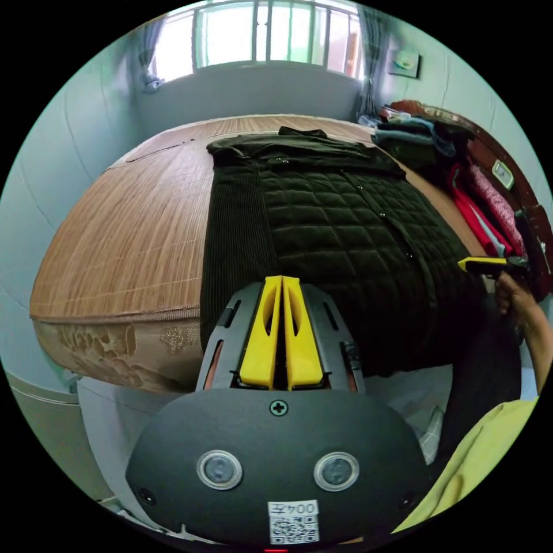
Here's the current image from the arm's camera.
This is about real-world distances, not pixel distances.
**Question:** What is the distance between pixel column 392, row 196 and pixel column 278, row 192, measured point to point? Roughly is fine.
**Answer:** 11in.

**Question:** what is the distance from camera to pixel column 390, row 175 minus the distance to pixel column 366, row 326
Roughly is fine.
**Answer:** 8in.

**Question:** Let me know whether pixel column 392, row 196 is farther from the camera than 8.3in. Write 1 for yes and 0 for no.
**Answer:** 1

